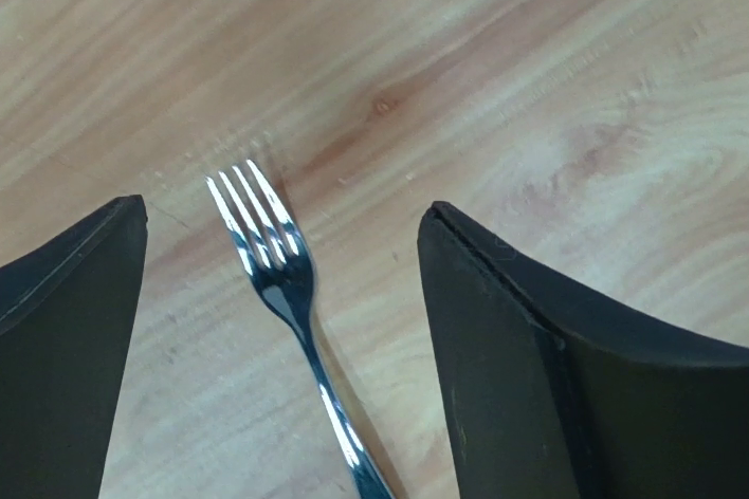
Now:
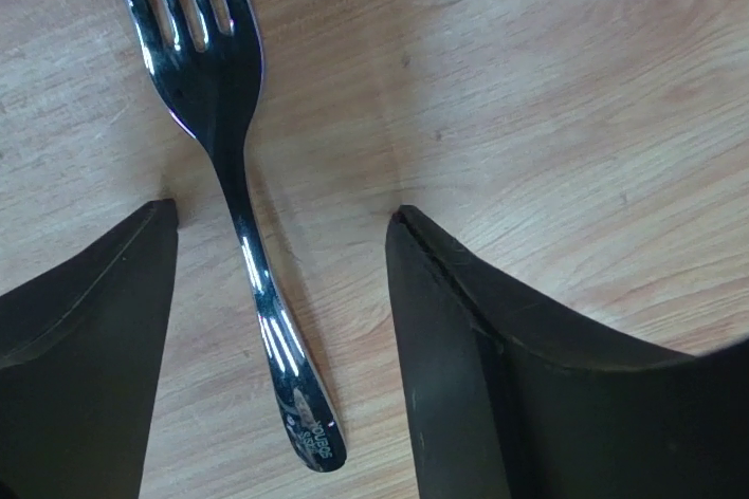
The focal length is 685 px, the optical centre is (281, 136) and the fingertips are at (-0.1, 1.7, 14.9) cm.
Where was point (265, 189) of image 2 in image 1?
[331, 352]
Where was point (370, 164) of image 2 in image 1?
[392, 324]
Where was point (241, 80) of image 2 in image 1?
[304, 280]
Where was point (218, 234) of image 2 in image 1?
[307, 389]
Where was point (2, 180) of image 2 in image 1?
[175, 367]
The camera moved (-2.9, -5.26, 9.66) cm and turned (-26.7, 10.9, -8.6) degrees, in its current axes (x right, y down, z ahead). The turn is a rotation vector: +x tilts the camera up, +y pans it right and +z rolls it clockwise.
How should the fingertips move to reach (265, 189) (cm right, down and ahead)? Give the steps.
Match in image 1: (331, 352)
Lens distortion: small
Without the rotation = (331, 352) rotated by (26.7, -10.9, 8.6) degrees = (191, 21)
Shift in y = 21 - 189 = -168 px
Pixels from centre = 21 - 136 = -115 px
Depth = (focal length * move down - pixels from centre * move ahead) / shift = (685 * (-5.26) - (-115) * 9.66) / (-168) = (-3603.1 - (-1110.9)) / (-168) = -2492.2 / (-168) = 14.8 cm
Right of the camera = (x - centre x) * depth / focal length = (265 - 281) * 14.8 / 685 = -0.3 cm
Down from the camera = (y - centre y) * depth / focal length = (189 - 136) * 14.8 / 685 = 1.1 cm
Offset = (right, down, depth) - fingertips = (-0.3, 1.1, 14.8) - (-0.1, 1.7, 14.9) = (-0.2, -0.6, -0.1) cm
Between the fingers? yes
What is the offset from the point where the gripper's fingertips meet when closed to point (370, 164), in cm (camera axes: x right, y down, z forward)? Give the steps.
Match in image 1: (392, 324)
Lens distortion: small
Without the rotation = (392, 324) rotated by (26.7, -10.9, 8.6) degrees = (254, 3)
Shift in y = 3 - 164 = -161 px
Pixels from centre = 3 - 136 = -133 px
Depth = (focal length * move down - pixels from centre * move ahead) / shift = (685 * (-5.26) - (-133) * 9.66) / (-161) = (-3603.1 - (-1284.78)) / (-161) = -2318.32 / (-161) = 14.4 cm
Right of the camera = (x - centre x) * depth / focal length = (370 - 281) * 14.4 / 685 = 1.9 cm
Down from the camera = (y - centre y) * depth / focal length = (164 - 136) * 14.4 / 685 = 0.6 cm
Offset = (right, down, depth) - fingertips = (1.9, 0.6, 14.4) - (-0.1, 1.7, 14.9) = (2.0, -1.1, -0.5) cm
Between the fingers? maybe
